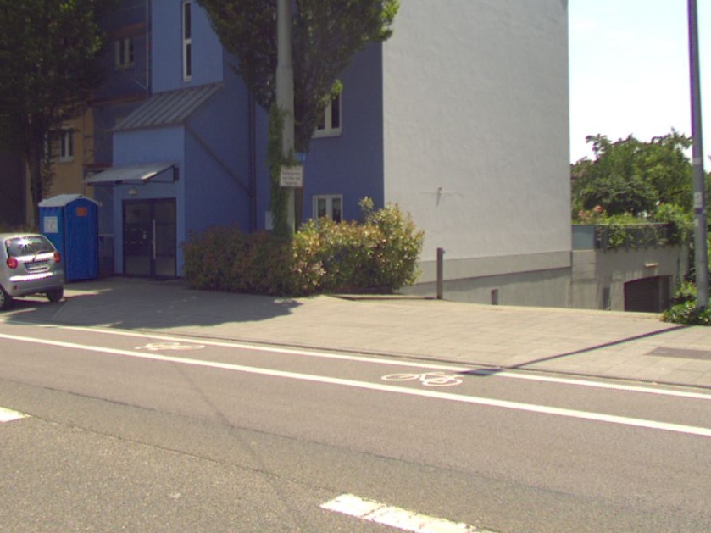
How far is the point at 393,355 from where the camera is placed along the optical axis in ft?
36.0

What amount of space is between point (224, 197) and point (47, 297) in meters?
5.98

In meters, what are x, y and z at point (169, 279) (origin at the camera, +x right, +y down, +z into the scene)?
(-5.17, 0.35, 23.12)

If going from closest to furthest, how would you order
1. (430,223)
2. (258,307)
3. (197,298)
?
(258,307) → (197,298) → (430,223)

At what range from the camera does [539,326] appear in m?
13.3

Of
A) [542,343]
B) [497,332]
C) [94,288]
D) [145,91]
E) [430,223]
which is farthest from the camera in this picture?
[145,91]

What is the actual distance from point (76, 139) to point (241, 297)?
12.8m

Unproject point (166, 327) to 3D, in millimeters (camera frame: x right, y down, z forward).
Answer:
(-3191, 1006, 14085)

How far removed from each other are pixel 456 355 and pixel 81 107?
2034 centimetres

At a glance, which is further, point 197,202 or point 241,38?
point 197,202

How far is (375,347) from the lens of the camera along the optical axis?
11.5 metres

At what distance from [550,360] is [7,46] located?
18021mm

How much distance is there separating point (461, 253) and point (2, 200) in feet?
53.2

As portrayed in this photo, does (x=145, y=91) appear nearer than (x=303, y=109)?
No

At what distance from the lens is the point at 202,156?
21351mm

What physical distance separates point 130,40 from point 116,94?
1869mm

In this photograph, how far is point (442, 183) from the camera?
74.6ft

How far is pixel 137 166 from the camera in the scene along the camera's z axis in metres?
21.8

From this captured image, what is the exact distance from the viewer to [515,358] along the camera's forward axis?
34.4 ft

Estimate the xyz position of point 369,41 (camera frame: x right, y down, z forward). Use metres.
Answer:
(0.33, -5.33, 20.48)

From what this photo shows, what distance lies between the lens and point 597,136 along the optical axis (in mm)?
52153

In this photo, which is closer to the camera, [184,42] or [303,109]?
[303,109]

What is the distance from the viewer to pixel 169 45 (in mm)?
23012
